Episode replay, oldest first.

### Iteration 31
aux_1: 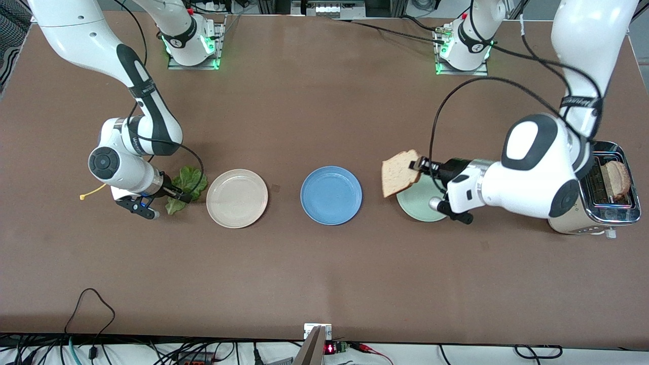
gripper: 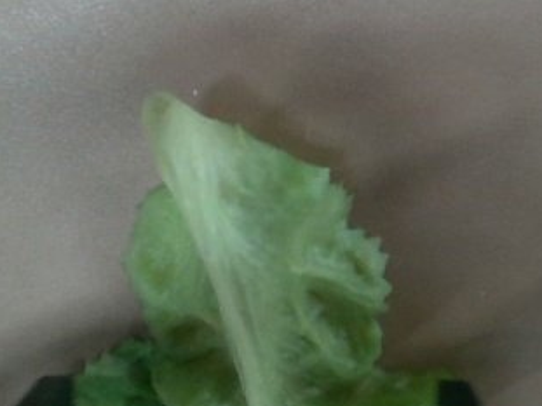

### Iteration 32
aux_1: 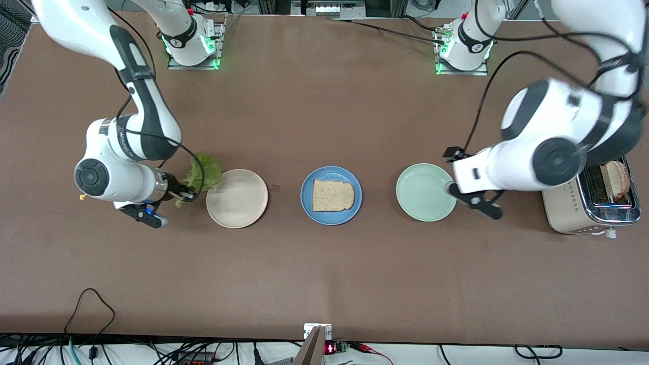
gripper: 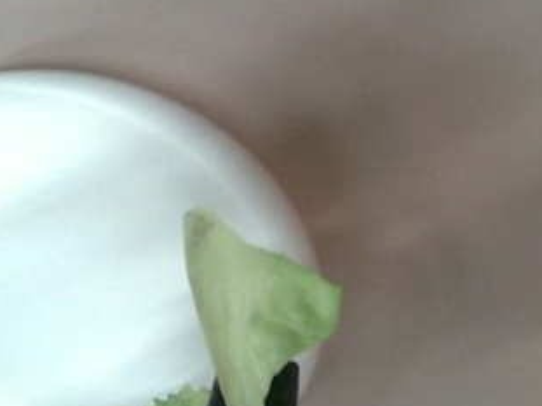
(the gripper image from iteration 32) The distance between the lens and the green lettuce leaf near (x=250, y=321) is 147 millimeters.
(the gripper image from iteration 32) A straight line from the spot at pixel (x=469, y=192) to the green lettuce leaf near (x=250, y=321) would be 148 millimeters long.
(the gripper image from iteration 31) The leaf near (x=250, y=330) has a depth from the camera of 151 millimeters.
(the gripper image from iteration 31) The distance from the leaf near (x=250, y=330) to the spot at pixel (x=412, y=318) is 48 millimeters.
